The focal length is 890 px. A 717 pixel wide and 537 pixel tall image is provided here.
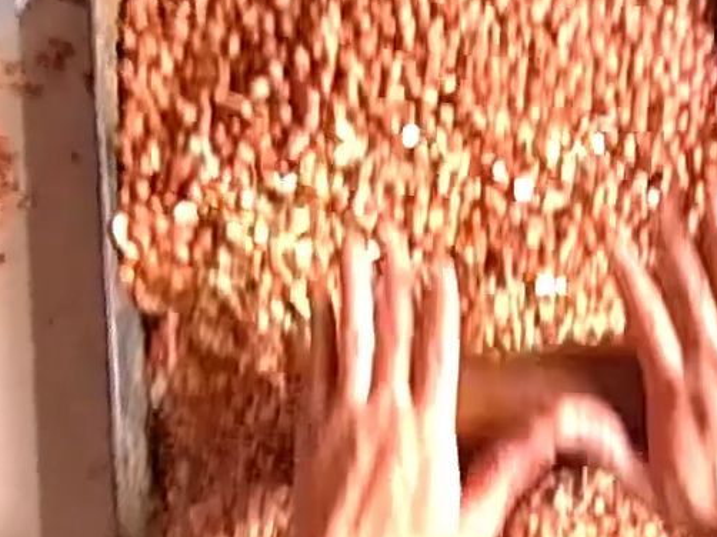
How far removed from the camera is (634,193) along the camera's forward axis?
525 mm

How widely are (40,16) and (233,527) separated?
35.4 cm

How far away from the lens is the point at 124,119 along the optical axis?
57.0cm

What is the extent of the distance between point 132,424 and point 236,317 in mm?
87

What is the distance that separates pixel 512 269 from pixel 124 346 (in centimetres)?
23.9

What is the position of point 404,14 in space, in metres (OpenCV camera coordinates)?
(0.029, -0.150, 0.524)

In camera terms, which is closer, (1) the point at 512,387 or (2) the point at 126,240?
(1) the point at 512,387

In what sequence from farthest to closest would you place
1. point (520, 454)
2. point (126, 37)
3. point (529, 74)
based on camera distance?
point (126, 37)
point (529, 74)
point (520, 454)

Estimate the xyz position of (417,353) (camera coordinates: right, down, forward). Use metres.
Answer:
(0.033, 0.046, 0.481)

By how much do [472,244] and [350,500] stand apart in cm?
17.4

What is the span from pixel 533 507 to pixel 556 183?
0.199m

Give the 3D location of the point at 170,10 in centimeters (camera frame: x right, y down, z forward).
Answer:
(-11.6, -16.3, 57.6)

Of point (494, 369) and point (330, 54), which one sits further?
point (330, 54)

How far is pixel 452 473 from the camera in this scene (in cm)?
46.0

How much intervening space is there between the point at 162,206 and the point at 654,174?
0.298 meters

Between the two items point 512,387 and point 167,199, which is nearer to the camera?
point 512,387

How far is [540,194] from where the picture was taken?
529mm

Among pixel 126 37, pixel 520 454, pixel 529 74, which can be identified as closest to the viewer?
pixel 520 454

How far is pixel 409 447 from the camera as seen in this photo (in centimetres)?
45.8

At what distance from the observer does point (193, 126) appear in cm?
55.2

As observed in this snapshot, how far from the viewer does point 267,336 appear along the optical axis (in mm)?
560

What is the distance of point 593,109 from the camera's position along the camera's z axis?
0.516m

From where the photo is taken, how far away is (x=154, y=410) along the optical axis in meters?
0.574
